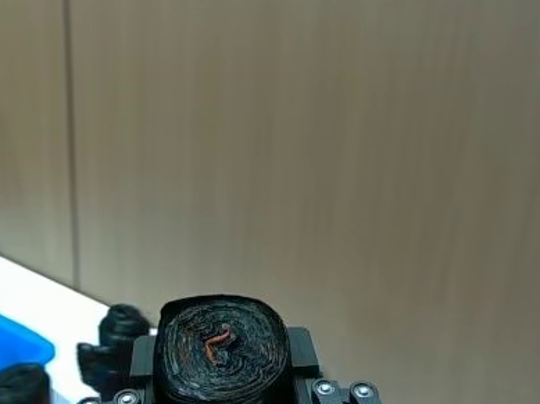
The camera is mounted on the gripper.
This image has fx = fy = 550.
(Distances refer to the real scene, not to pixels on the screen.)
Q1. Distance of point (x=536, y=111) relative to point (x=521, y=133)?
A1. roughly 18 millimetres

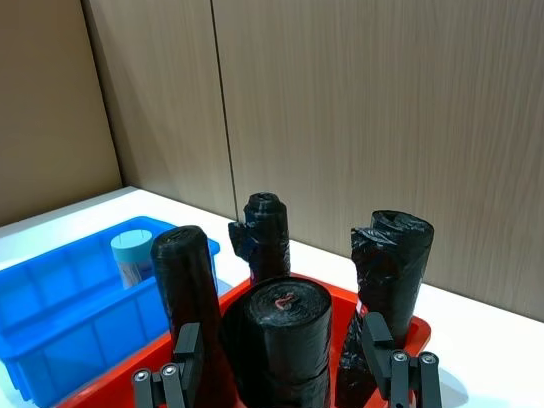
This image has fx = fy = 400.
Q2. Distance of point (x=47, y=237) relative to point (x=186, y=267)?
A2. roughly 578 millimetres

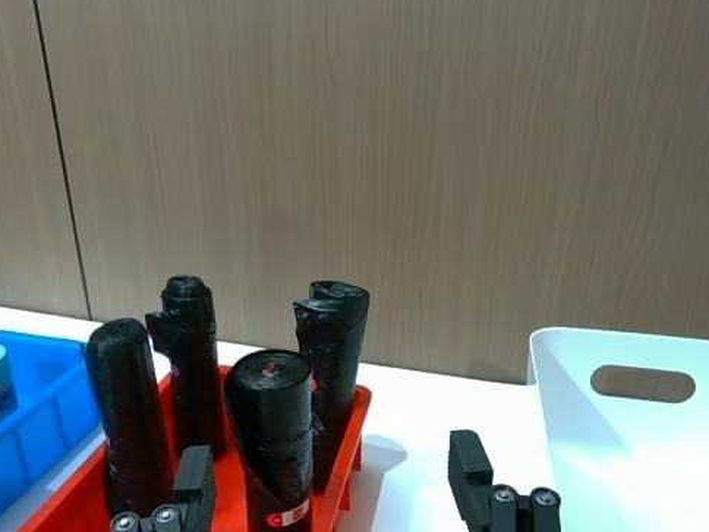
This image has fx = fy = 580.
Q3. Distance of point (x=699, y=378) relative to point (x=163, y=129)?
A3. roughly 567 millimetres

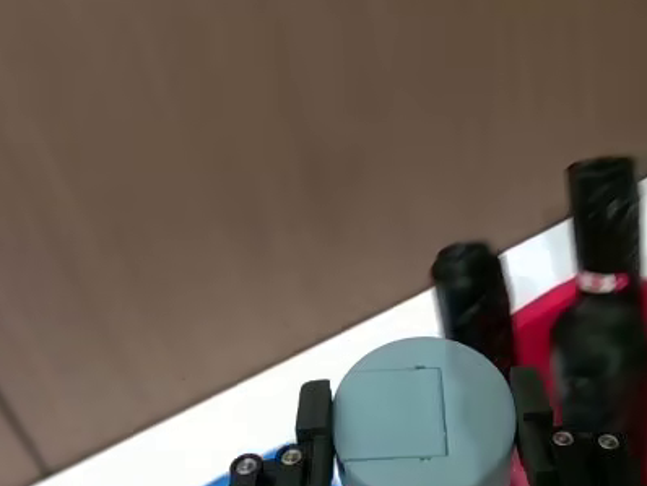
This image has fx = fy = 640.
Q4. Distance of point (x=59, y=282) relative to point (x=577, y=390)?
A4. roughly 356 millimetres

